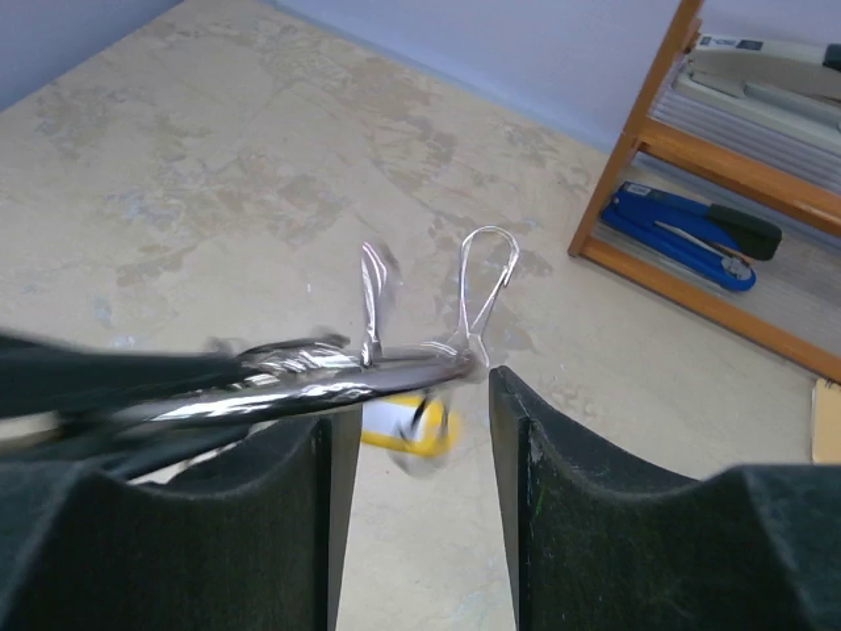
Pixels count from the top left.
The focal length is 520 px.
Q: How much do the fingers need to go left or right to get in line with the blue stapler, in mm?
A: Right 262 millimeters
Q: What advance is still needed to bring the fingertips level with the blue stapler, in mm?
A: ~270 millimeters
